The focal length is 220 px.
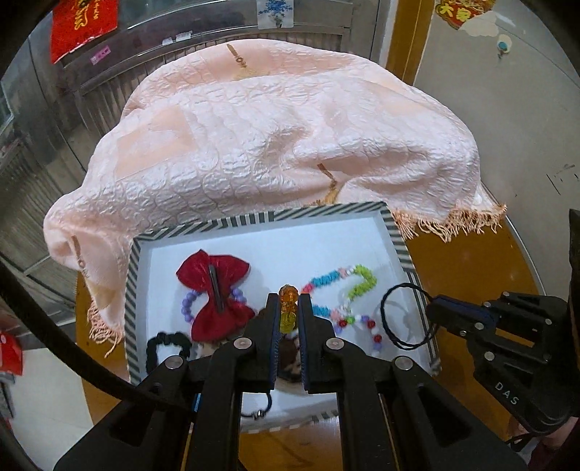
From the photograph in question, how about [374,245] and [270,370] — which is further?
[374,245]

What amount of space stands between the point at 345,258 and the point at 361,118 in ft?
0.600

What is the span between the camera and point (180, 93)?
25.1 cm

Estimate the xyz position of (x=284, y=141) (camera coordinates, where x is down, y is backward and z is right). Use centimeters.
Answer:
(-12.5, -25.2, -0.8)

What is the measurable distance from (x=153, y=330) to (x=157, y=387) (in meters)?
0.207

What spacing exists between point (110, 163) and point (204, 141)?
12.5 centimetres

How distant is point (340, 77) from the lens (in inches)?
10.94

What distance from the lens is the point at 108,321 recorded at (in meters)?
0.196

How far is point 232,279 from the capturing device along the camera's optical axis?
23.8cm

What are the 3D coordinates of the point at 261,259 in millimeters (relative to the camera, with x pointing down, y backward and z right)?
(19, -262, -34)

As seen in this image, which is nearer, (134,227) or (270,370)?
(270,370)

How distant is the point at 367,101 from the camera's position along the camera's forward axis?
25.6cm

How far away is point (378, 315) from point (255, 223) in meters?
0.183

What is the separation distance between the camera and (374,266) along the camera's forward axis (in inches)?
10.42

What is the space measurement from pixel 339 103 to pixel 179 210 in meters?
0.253

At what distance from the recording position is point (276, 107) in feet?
0.865

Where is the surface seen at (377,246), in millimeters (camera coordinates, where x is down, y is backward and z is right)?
(4, -278, 114)

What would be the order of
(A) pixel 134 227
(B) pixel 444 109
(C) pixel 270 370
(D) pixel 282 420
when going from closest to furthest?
1. (C) pixel 270 370
2. (D) pixel 282 420
3. (A) pixel 134 227
4. (B) pixel 444 109

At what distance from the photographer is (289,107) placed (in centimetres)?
27.1

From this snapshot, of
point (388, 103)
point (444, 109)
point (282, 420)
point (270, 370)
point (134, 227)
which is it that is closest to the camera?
point (270, 370)

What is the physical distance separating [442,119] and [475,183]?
139 millimetres

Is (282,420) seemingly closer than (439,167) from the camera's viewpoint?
Yes

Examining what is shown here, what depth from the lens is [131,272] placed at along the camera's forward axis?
211 mm
